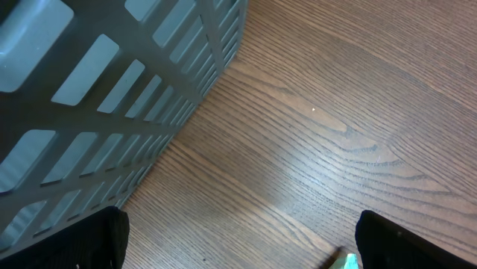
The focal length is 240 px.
> How far laterally do the gripper fingers have to travel to be aligned with the grey basket located at column 112, row 82?
left: 54 millimeters
> What forward distance along the gripper's axis separates the fingertips from the grey basket located at column 112, row 82?
32 millimeters
> How far above or below the gripper's pointing line is the grey basket located at column 112, row 82 in the wrist camera image?
up: 47 millimeters
